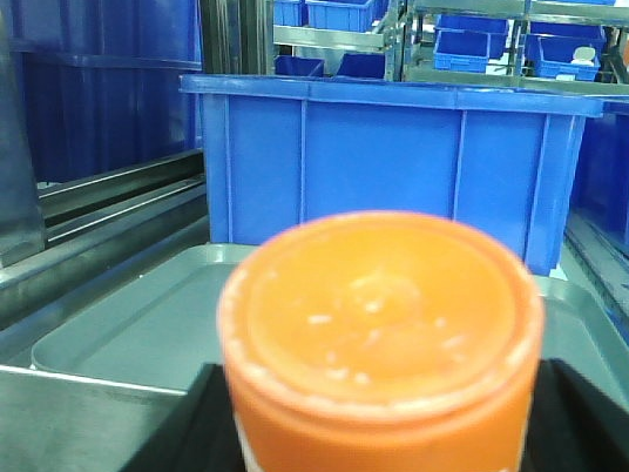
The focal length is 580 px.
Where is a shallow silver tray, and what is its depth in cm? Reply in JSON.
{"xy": [141, 321], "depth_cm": 41.6}
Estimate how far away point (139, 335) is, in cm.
39.5
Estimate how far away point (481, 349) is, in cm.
7.5
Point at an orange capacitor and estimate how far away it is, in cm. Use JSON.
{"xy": [383, 378], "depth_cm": 7.1}
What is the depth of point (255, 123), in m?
0.510
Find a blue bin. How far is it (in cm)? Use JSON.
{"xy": [387, 166], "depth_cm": 51.4}
